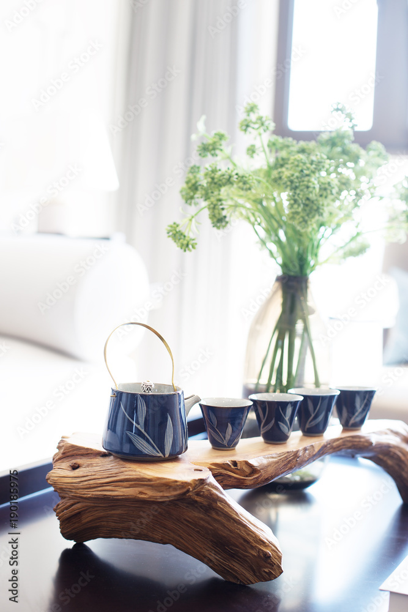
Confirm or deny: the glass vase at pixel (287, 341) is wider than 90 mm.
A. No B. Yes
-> B
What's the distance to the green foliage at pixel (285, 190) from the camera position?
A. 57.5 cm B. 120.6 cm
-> B
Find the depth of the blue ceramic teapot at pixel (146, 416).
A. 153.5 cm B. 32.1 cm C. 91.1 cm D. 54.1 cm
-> C
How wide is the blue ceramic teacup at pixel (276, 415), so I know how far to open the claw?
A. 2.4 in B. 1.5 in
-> A
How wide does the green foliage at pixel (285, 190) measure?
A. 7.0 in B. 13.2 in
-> B
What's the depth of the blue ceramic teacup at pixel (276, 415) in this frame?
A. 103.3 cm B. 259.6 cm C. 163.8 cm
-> A
